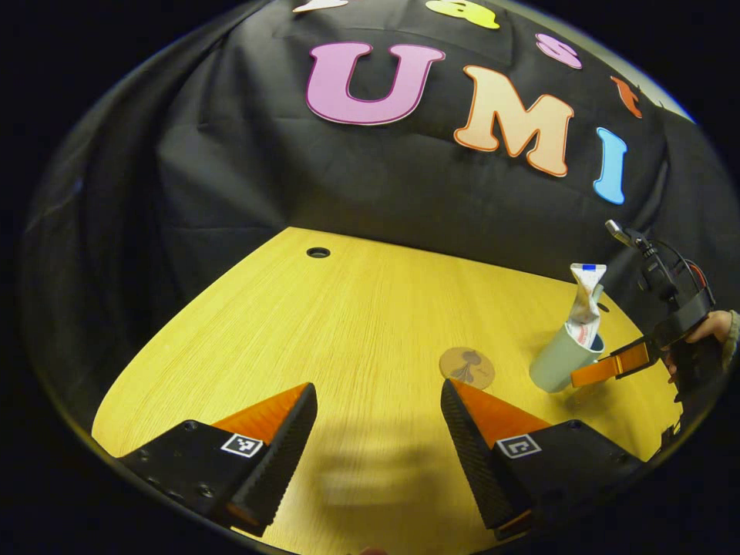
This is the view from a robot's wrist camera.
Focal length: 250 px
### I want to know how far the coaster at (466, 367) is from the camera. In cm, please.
29.3 centimetres

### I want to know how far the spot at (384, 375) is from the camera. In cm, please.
27.2 centimetres

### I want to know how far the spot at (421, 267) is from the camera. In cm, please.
54.0 centimetres

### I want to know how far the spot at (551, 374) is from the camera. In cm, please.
23.9 centimetres

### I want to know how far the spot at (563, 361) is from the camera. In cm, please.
22.4 centimetres

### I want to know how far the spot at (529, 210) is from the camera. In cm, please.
52.1 centimetres

